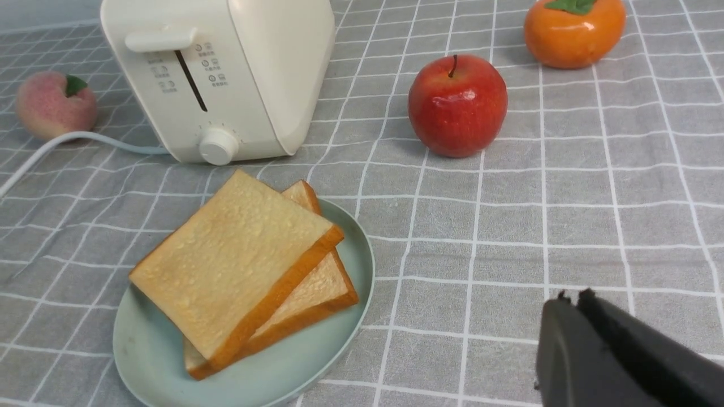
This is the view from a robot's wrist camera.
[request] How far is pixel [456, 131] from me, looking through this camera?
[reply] 0.405 m
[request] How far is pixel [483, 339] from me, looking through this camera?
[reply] 0.320 m
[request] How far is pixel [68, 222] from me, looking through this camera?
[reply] 0.488 m
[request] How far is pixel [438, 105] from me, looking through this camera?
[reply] 0.400 m
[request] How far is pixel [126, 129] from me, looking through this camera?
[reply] 0.588 m
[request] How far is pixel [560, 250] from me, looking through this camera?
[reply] 0.355 m
